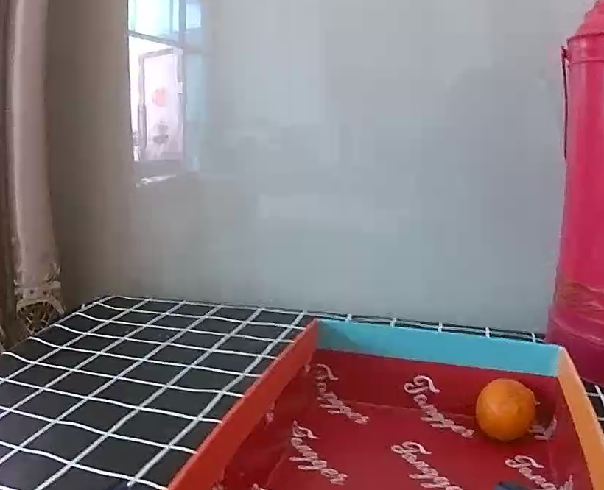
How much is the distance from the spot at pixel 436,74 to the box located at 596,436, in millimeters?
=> Approx. 422 millimeters.
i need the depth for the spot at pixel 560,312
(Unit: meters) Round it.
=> Approx. 0.44 meters.
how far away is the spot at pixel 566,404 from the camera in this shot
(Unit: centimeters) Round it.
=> Approx. 29 centimeters.
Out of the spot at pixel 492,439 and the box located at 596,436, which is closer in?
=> The box located at 596,436.
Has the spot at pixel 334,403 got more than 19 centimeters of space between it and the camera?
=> Yes.
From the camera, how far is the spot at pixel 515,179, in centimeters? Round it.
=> Approx. 53 centimeters.
